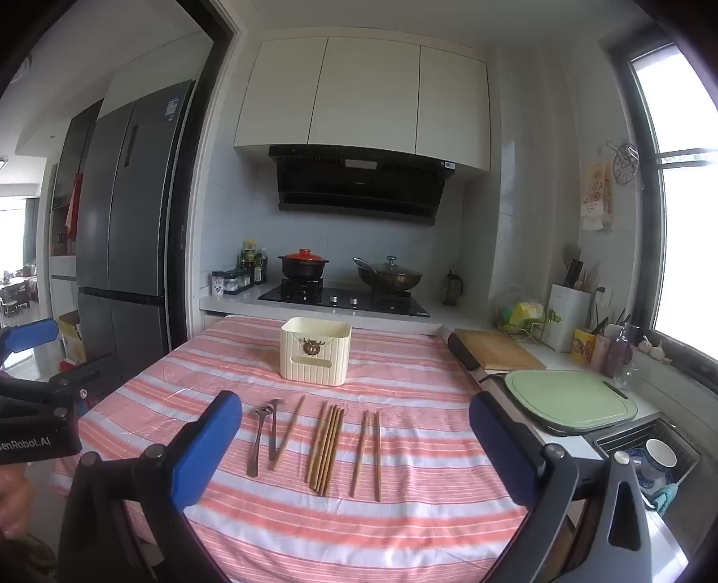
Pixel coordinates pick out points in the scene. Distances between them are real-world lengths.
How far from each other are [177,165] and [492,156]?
56.17 inches

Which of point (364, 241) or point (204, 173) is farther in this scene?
point (364, 241)

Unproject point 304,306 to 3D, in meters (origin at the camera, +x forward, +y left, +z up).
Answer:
(1.130, 0.206, 0.017)

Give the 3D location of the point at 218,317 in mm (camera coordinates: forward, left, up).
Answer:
(1094, 589, -33)

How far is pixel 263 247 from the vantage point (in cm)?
157.9

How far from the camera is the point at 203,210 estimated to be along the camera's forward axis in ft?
3.201

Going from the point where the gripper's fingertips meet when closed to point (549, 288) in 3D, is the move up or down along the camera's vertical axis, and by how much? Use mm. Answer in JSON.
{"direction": "up", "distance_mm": 126}

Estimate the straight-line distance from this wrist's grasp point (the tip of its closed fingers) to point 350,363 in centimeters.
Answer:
65.4

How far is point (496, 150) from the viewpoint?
1023 mm

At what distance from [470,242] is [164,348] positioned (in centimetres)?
164.4

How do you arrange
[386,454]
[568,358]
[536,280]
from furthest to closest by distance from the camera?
1. [536,280]
2. [568,358]
3. [386,454]

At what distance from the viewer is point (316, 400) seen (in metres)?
0.570

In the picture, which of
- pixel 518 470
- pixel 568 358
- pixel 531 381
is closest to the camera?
pixel 518 470

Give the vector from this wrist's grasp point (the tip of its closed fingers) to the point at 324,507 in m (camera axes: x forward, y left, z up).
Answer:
(0.168, 0.041, -0.227)

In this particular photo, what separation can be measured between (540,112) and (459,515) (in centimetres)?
155.1

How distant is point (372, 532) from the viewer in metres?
0.261

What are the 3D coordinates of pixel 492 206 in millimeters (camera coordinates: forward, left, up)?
(1108, -644, 487)

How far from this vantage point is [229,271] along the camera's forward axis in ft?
4.168

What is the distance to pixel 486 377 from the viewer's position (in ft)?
2.027

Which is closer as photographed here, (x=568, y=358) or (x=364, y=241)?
(x=568, y=358)

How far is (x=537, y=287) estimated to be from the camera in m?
0.996

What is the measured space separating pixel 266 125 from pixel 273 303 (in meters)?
0.874

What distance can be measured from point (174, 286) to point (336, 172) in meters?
0.958

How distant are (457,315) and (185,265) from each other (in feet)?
4.056

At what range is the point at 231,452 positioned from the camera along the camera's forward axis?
0.373 metres

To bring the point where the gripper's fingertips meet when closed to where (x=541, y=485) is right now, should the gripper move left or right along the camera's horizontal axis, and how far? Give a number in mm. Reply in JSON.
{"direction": "right", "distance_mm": 54}

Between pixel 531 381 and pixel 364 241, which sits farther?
pixel 364 241
